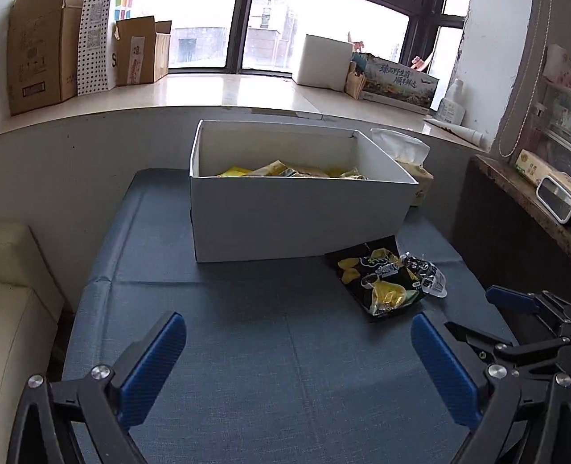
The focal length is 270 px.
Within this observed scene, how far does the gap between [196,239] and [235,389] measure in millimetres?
173

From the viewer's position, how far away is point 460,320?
0.307 metres

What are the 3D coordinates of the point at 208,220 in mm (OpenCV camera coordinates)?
(-86, -12, 298)

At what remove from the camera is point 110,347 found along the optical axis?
22.2cm

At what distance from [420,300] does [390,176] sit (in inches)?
7.54

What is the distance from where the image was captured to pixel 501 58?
0.504m

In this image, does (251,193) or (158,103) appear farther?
(158,103)

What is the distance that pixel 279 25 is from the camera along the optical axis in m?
0.822

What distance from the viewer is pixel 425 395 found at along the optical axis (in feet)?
0.735

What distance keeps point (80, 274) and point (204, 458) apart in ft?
2.381

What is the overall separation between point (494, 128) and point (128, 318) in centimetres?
95.9

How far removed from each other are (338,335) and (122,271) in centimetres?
27.3

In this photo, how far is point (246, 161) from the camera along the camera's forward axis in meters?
0.475

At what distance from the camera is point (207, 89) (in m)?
0.590

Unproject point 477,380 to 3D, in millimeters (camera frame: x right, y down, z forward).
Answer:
(57, 45, 58)

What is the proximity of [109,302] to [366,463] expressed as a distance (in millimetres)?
313

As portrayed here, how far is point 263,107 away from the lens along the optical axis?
1.618 ft

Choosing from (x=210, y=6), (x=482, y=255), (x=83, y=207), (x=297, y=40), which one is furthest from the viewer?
(x=482, y=255)

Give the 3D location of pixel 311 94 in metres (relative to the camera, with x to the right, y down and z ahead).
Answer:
(0.069, -0.390, 0.703)

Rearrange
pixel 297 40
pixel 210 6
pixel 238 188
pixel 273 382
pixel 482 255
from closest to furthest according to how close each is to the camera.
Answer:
pixel 273 382
pixel 238 188
pixel 210 6
pixel 297 40
pixel 482 255

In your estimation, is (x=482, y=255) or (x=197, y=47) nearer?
(x=197, y=47)

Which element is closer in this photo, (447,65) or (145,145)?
(145,145)

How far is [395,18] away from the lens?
83.2 cm
